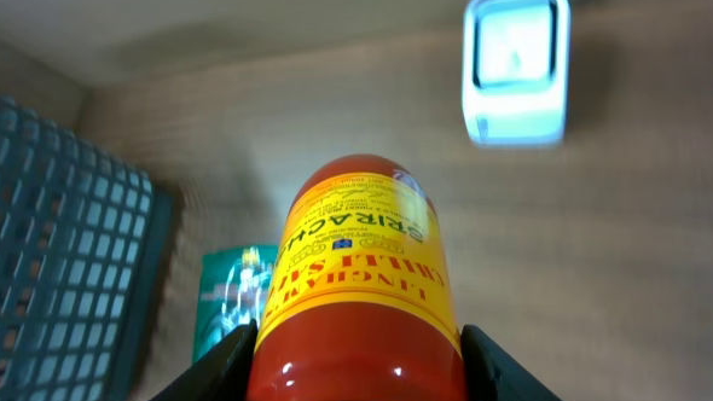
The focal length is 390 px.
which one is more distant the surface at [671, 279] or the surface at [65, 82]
The surface at [65, 82].
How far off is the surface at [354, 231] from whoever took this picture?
0.096 m.
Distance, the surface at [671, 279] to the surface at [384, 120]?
0.324 m.
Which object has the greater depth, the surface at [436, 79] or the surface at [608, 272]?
The surface at [436, 79].
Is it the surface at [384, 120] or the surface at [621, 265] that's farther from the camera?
The surface at [384, 120].
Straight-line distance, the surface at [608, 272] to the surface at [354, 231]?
0.334 m.
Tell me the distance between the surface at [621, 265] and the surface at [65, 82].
0.968 m.
